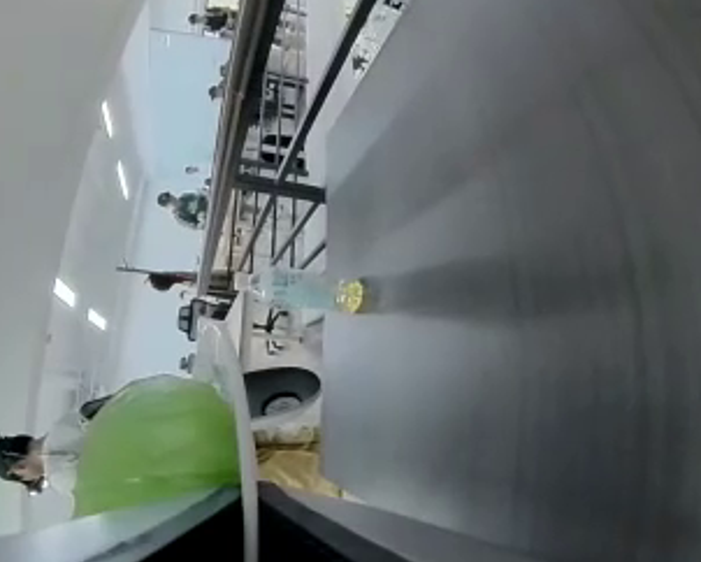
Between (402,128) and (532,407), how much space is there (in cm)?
47.8

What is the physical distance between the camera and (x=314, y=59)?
12.893 ft

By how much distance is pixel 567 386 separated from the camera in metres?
0.285

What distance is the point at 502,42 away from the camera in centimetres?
39.2

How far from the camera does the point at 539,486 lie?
0.917 feet

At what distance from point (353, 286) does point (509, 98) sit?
15.00 inches

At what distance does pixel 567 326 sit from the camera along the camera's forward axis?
298 millimetres

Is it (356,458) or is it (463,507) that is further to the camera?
(356,458)

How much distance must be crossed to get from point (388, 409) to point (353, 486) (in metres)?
0.167

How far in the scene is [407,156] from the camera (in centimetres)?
58.4

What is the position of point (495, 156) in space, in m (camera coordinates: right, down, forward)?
(0.169, -0.142, 0.404)

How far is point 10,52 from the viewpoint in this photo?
2.165 metres

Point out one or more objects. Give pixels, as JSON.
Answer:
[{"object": "cabbage", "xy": [149, 447]}, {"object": "plate", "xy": [247, 481]}]

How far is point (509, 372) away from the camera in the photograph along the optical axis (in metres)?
0.346

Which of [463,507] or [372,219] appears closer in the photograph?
[463,507]

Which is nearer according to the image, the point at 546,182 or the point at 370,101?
the point at 546,182

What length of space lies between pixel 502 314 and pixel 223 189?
1215 millimetres

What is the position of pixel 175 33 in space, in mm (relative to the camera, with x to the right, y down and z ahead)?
(-2411, -3912, 4405)
